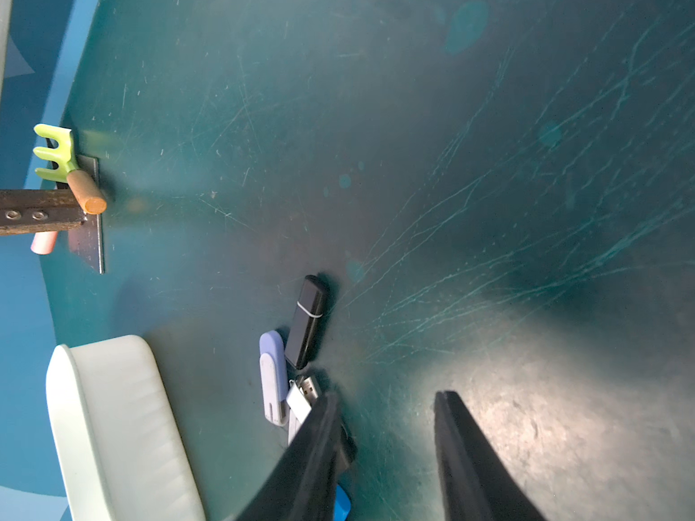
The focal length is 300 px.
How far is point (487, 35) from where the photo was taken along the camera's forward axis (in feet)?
0.370

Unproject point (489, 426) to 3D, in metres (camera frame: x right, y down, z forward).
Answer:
(0.064, 0.069, 0.132)

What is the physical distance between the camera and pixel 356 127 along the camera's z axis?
0.520 ft

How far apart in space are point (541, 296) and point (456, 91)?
0.287ft

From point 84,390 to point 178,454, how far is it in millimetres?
103

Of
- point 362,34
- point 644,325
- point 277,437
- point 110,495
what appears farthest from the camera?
point 110,495

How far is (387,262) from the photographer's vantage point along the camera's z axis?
15.6cm

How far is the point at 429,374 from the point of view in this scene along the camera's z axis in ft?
0.484

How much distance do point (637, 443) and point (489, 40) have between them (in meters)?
0.150

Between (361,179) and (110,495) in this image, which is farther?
(110,495)

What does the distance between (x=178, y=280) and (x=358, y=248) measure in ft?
0.727

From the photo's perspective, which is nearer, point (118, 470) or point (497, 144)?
point (497, 144)

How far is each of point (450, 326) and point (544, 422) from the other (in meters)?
0.050

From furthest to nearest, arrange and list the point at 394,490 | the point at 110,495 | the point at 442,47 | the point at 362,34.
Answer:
the point at 110,495 > the point at 394,490 > the point at 362,34 > the point at 442,47

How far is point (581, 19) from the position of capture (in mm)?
93

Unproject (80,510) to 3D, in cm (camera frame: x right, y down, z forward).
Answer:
(-29.0, 25.5, 38.0)

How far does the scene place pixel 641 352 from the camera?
9.4 centimetres

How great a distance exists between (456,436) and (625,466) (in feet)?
0.276

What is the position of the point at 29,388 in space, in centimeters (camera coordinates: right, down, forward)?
(-59.2, 22.3, 64.8)

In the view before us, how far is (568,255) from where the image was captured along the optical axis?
0.104 metres

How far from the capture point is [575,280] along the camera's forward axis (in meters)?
0.104

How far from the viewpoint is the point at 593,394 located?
10.5 centimetres

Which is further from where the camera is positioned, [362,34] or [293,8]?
[293,8]
